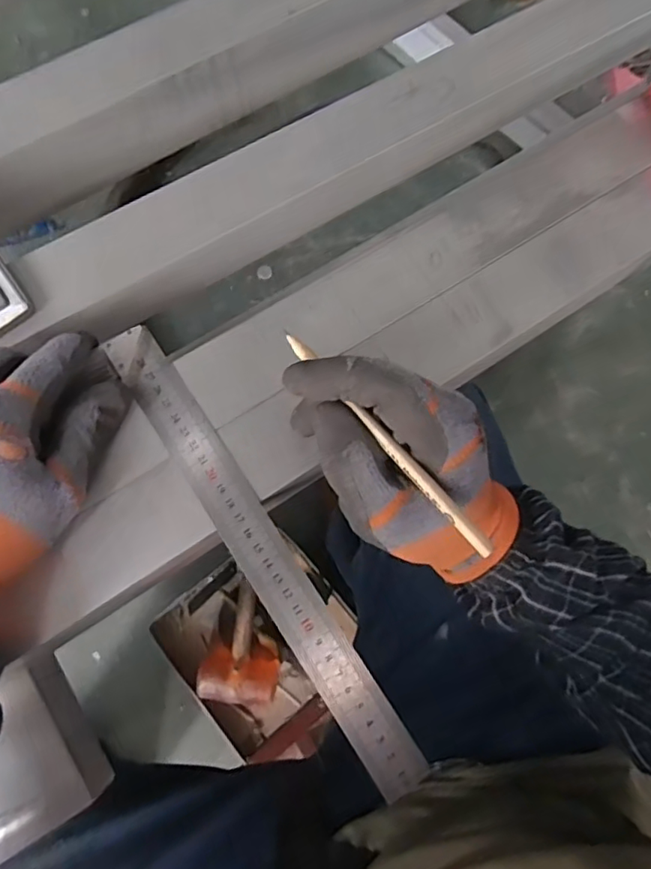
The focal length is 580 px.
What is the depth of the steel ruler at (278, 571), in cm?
32.6
